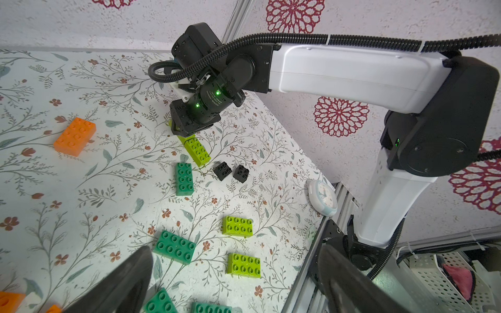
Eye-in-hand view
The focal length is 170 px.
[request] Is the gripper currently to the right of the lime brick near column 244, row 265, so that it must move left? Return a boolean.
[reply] false
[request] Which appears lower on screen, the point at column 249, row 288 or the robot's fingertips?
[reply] the point at column 249, row 288
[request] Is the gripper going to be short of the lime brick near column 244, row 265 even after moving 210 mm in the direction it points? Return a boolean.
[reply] false
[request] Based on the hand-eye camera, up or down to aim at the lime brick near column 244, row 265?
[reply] down
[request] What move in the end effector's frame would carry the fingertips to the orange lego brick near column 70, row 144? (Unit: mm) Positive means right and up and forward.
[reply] [-284, -31, 210]
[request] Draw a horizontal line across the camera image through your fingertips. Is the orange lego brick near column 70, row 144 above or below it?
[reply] above
